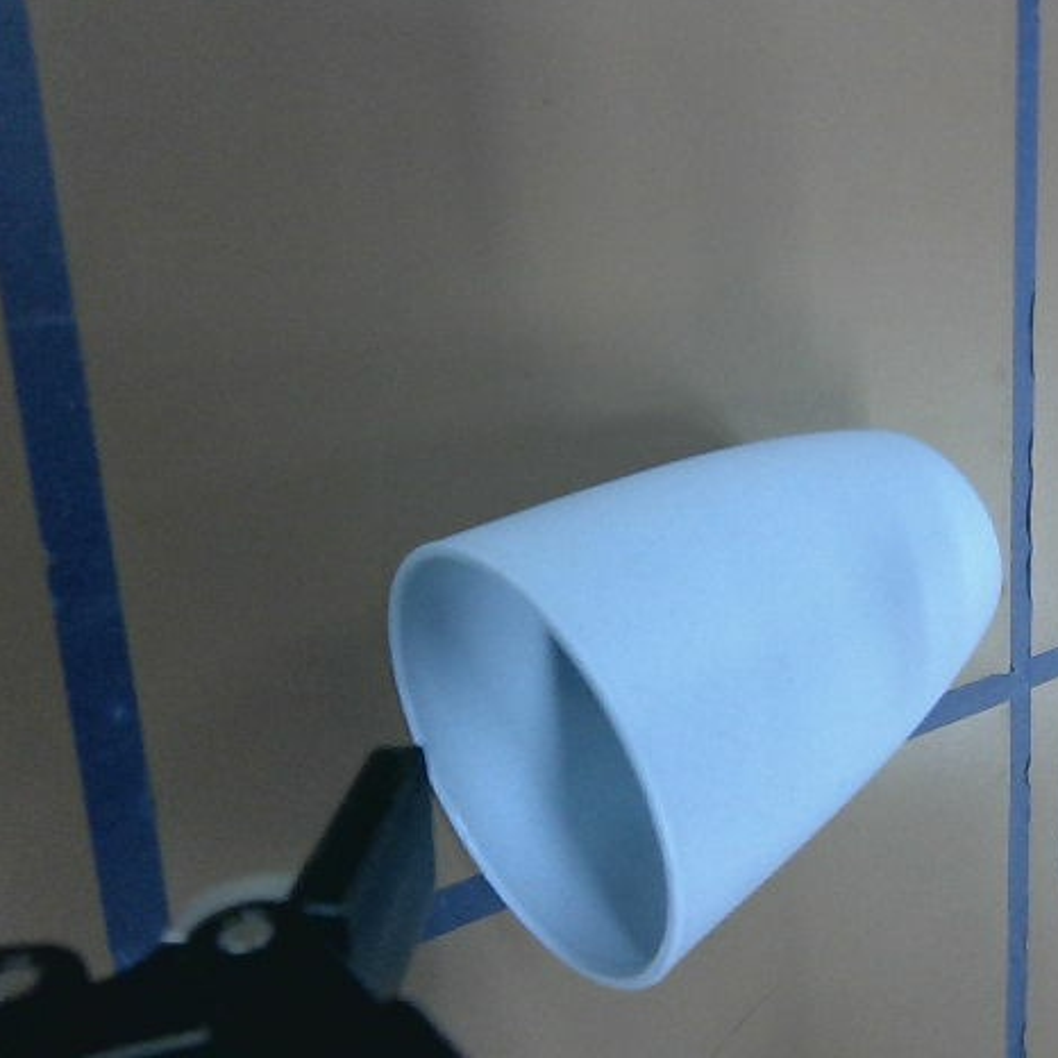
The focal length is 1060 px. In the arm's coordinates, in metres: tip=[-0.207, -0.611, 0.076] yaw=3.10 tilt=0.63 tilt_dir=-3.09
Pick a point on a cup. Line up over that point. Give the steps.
Cup: pixel (659, 666)
Going straight down, the gripper lands at: (746, 767)
Offset right in the image ~ -0.015 m
Offset up in the image ~ 0.017 m
Image right, in the arm's axes = (cos(yaw), sin(yaw)) = (cos(3.10), sin(3.10)) = (-0.999, 0.042)
Image up, in the arm's axes = (-sin(yaw), cos(yaw)) = (-0.042, -0.999)
Move = offset right * image right + offset up * image up = -0.015 * (-0.999, 0.042) + 0.017 * (-0.042, -0.999) = (0.014, -0.018) m
New position = tip + move = (-0.207, -0.611) + (0.014, -0.018) = (-0.193, -0.629) m
Distance to move = sqrt(0.014**2 + (-0.018)**2) = 0.023 m
Already lined up (within 0.02 m)? 0.023 >= 0.02, so no
